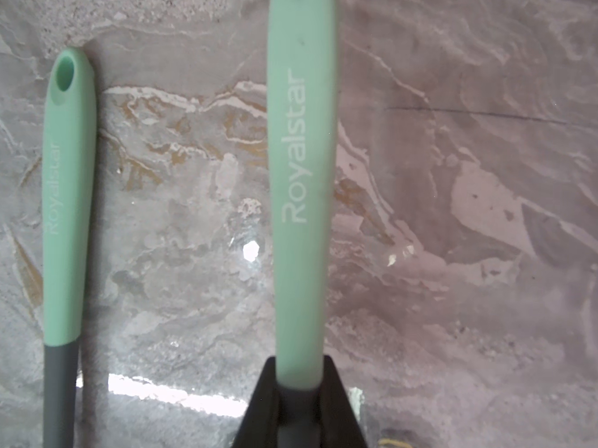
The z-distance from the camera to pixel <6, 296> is 136 millimetres.
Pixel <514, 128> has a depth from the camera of 108 millimetres.
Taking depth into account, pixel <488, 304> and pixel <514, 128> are 60 millimetres apart.
